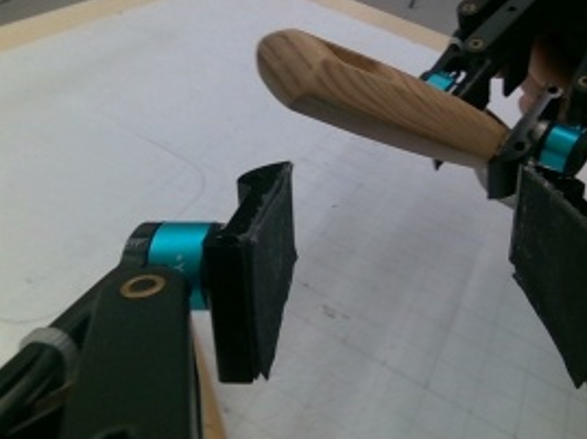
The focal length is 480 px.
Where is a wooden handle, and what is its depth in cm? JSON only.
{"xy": [332, 84], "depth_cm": 8.8}
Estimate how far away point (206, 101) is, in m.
0.39
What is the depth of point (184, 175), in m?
0.32
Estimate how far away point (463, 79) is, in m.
0.18
